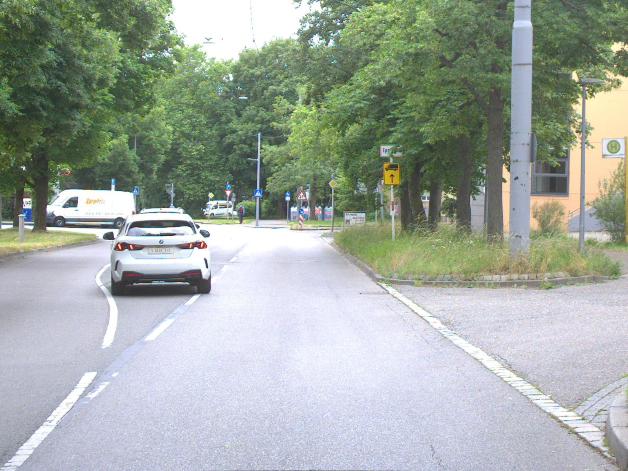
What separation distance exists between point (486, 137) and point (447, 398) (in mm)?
25781

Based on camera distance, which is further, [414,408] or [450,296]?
[450,296]

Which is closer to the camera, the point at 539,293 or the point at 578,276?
the point at 539,293

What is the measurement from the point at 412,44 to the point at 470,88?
12.5 ft

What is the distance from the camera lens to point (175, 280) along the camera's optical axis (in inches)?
922

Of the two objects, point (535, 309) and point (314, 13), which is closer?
point (535, 309)

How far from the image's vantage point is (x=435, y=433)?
934 centimetres

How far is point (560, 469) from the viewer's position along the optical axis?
317 inches

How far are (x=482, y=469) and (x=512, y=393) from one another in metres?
3.29

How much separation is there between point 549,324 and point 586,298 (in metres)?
5.10

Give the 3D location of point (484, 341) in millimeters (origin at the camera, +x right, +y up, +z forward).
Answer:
(1986, -1225, 15637)

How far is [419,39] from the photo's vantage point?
98.3 feet

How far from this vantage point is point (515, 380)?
12.2 metres

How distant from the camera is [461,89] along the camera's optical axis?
3438cm

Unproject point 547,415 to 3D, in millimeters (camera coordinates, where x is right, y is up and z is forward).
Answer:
(1760, -1352, 10166)

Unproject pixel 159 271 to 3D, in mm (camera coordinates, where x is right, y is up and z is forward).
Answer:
(-2665, -609, 23215)

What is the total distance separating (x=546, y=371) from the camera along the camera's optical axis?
12.7 m

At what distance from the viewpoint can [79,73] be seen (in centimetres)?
3973

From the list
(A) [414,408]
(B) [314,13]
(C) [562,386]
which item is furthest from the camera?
(B) [314,13]

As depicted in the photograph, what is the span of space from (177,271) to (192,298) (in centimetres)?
56

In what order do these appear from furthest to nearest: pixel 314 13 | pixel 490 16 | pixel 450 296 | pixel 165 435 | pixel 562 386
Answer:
pixel 314 13 > pixel 490 16 > pixel 450 296 > pixel 562 386 > pixel 165 435

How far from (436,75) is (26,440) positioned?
23447mm

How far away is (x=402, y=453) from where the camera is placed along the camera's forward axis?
28.7ft
